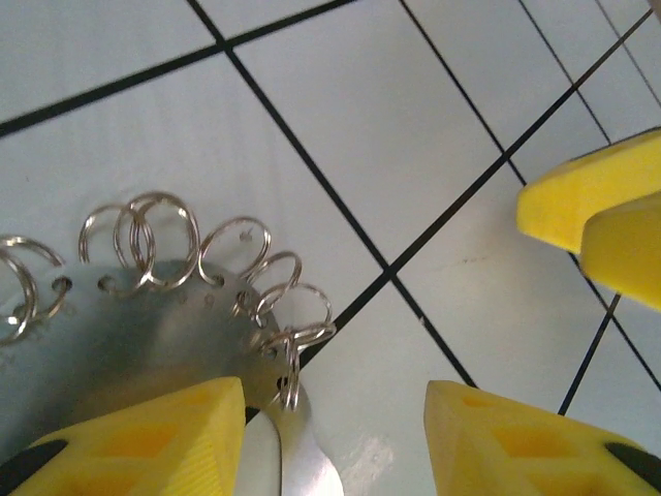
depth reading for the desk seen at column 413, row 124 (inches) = 7
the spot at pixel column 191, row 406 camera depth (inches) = 3
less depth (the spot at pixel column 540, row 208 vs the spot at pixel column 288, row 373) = spot at pixel column 288, row 373
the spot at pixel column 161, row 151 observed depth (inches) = 5
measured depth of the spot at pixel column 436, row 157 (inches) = 7
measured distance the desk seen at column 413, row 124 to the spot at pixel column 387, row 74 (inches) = 1
